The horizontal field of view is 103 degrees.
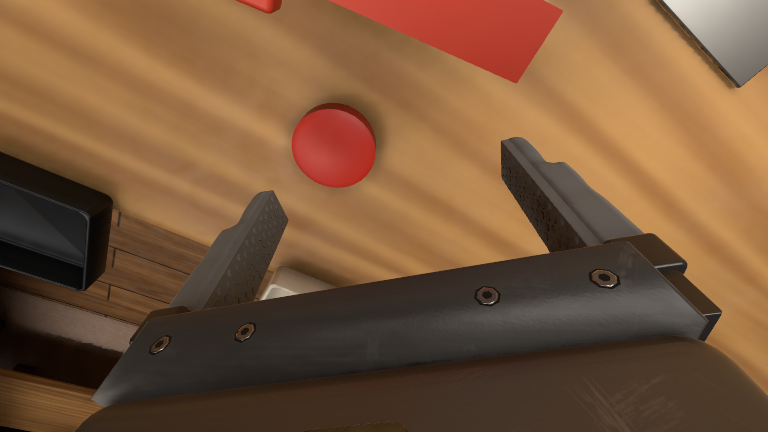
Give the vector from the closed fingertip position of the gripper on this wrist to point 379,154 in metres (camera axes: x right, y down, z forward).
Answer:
(-0.004, -0.025, 0.054)

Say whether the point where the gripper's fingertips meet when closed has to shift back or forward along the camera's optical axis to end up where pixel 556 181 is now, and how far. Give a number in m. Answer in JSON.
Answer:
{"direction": "back", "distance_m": 0.049}

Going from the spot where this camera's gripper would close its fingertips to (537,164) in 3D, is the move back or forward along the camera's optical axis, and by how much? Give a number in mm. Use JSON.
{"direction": "back", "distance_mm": 38}

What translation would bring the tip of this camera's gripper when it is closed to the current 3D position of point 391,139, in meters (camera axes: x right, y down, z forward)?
(0.004, -0.034, 0.047)

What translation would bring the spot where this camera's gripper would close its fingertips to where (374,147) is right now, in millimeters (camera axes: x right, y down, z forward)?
(-7, -26, 37)

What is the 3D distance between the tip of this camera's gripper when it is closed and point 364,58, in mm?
76

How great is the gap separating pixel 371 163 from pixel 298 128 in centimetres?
4.8

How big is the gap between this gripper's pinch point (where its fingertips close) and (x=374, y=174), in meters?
0.064

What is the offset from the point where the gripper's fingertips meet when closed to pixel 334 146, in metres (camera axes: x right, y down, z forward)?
(-0.031, -0.026, 0.035)

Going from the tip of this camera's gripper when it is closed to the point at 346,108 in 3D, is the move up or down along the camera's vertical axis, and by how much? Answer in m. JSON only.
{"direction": "up", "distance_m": 0.048}

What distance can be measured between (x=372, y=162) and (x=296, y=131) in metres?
0.049

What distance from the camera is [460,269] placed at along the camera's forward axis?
65 millimetres

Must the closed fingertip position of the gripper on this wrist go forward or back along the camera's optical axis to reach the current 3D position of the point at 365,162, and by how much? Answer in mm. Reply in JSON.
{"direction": "forward", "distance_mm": 41}

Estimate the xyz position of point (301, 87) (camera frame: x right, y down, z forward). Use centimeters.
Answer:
(-4.9, -7.6, 18.1)

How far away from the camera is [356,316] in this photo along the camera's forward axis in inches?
2.42

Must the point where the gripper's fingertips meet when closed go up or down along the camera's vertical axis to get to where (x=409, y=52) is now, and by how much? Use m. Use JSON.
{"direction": "up", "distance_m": 0.075}

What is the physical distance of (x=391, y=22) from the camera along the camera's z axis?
0.094 m

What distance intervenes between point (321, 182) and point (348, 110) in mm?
50

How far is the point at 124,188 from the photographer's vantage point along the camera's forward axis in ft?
0.728

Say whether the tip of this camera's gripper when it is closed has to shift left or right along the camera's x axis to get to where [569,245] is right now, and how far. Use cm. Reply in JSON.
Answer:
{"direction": "right", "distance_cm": 5.3}
